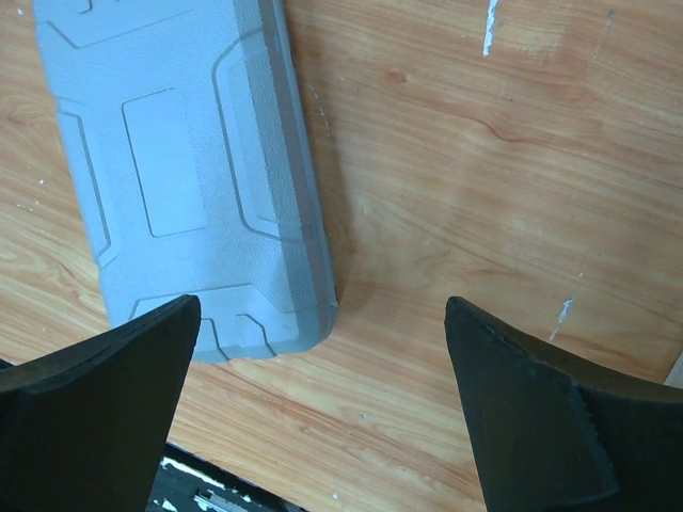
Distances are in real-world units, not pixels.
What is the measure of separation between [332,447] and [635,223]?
0.203m

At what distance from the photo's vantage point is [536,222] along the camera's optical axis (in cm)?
20.4

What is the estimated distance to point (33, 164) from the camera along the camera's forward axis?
0.880 ft

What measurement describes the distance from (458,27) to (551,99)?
5.6 cm

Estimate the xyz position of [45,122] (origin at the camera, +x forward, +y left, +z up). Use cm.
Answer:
(26.1, 18.6, 8.3)

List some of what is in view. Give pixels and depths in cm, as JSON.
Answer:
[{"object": "closed grey tool case", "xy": [183, 159], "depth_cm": 19.0}]

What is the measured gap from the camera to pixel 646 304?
0.198 m

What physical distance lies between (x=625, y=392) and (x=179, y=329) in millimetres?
117

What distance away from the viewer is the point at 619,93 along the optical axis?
7.37 inches

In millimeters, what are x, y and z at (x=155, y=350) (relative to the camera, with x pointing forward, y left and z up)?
(114, 51, -27)

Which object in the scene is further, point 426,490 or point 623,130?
point 426,490

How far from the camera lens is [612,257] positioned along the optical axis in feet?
0.652

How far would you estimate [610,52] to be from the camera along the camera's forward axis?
0.185m

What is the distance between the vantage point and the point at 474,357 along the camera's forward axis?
12.0cm

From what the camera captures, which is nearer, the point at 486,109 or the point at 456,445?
the point at 486,109

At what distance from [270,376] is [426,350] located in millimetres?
95

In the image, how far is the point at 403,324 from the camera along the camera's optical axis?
0.748 feet

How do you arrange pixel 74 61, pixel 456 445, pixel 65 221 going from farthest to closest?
pixel 65 221 > pixel 456 445 > pixel 74 61
